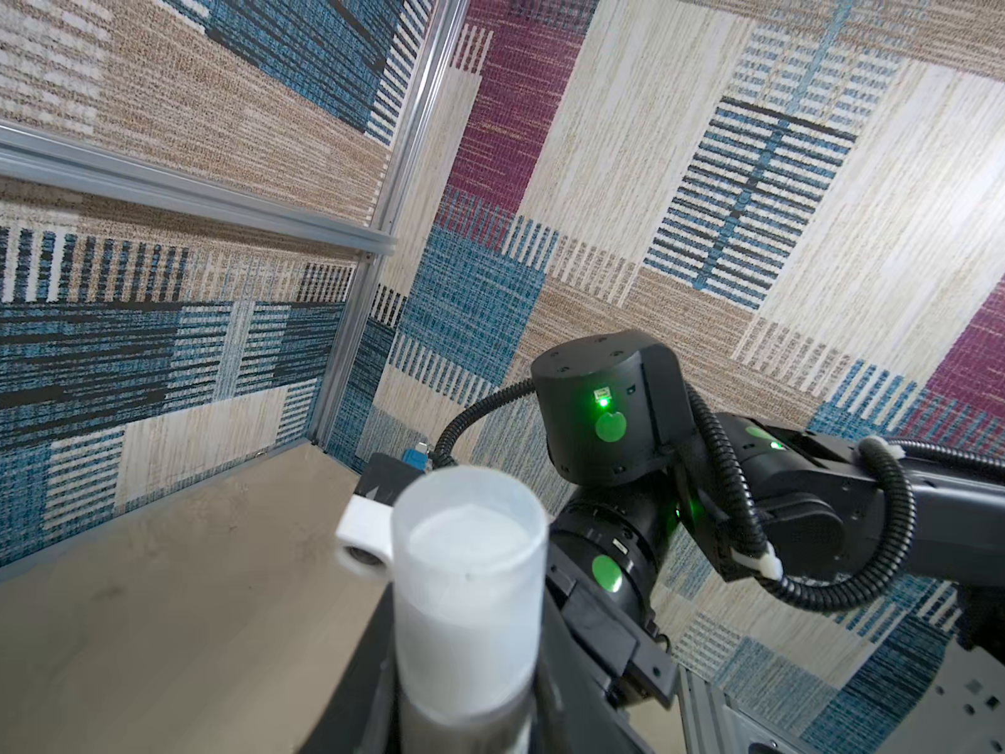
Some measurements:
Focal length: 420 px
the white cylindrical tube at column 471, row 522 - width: 0.023 meters
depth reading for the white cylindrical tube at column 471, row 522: 0.065 meters
